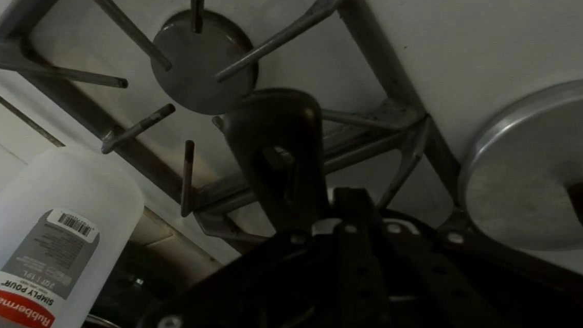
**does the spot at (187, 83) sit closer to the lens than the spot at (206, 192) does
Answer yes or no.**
yes

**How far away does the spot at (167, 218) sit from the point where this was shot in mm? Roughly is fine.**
431

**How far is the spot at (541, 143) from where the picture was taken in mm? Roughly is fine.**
263

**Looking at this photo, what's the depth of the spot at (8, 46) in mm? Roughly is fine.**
291

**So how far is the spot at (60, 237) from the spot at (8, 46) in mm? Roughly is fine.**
155

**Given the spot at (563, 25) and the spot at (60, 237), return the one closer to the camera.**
spot at (563, 25)

